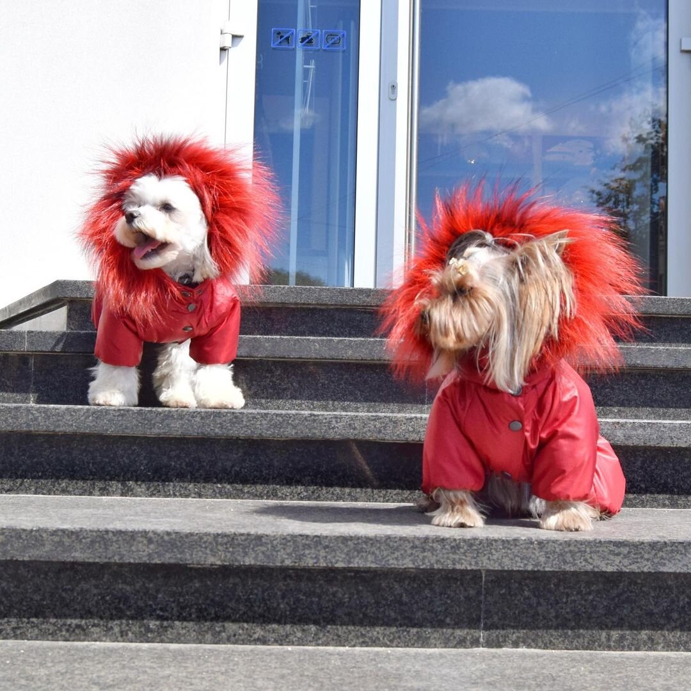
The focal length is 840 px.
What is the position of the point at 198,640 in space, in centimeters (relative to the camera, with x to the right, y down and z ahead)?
(-31, 62, 177)

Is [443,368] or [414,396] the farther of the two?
[414,396]

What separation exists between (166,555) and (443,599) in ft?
1.94

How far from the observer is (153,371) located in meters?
2.87

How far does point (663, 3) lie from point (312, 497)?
384 cm

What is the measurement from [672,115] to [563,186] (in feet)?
2.23

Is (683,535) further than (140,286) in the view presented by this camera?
No

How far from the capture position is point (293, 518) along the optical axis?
6.35ft

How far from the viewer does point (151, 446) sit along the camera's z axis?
2.32 metres

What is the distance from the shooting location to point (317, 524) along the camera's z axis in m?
1.85

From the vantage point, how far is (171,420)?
7.50ft

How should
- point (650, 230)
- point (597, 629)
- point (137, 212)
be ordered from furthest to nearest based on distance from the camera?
point (650, 230), point (137, 212), point (597, 629)

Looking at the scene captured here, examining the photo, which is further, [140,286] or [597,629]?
[140,286]

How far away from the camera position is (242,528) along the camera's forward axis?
1.79 m

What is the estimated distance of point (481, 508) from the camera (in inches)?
82.7

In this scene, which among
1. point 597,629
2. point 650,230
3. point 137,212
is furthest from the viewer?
point 650,230

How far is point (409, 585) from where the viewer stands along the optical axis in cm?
180

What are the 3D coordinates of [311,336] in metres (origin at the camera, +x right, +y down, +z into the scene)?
(-0.13, -0.03, 3.15)

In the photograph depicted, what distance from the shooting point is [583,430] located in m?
1.93

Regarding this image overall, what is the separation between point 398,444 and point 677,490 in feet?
2.52

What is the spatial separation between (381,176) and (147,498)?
9.02ft

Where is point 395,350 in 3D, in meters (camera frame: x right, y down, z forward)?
(0.12, 0.01, 2.11)

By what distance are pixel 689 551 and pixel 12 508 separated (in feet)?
4.99
